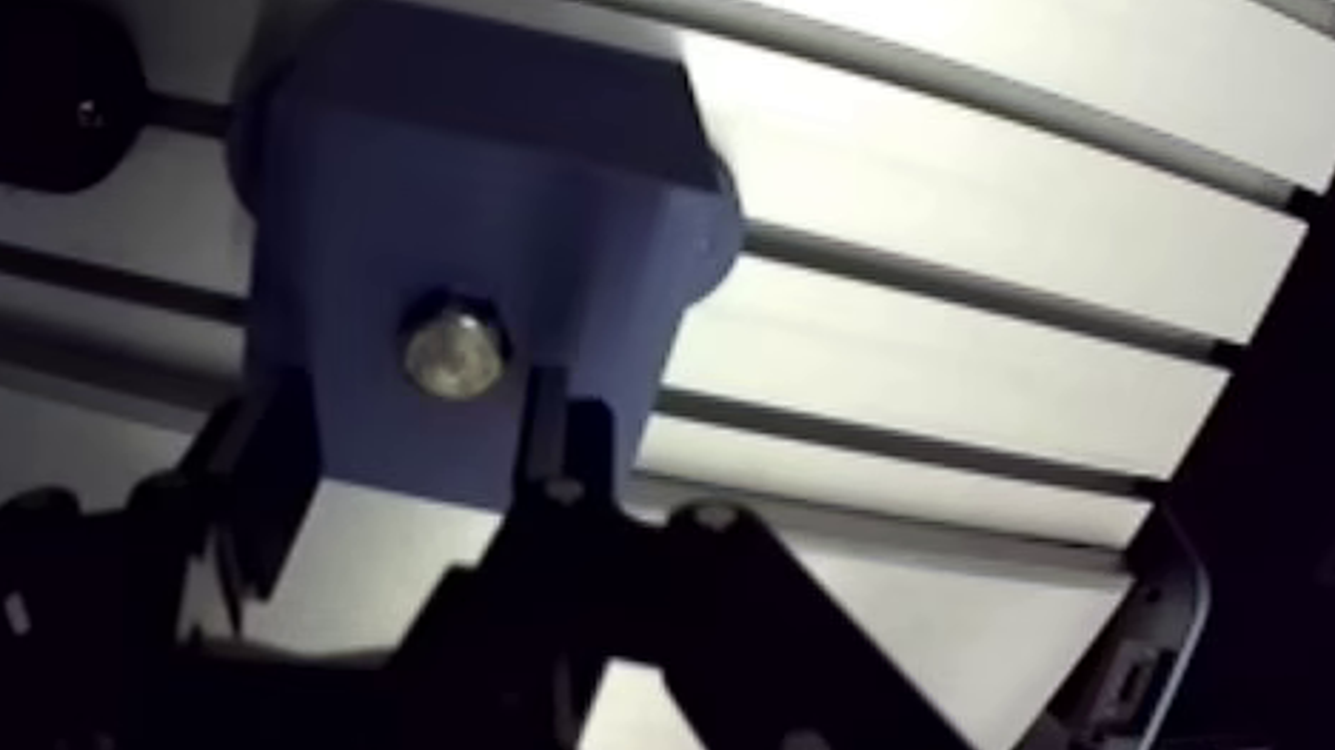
<question>Teleop here, how wide is the small bright metal bolt near column 454, row 343 so I can set the jaws? Tell me briefly.</question>
<answer>Looks like 1.6 centimetres.</answer>
<question>Need depth of the small bright metal bolt near column 454, row 343 from the camera. Tell me briefly.</question>
<answer>Maybe 18.2 centimetres.</answer>
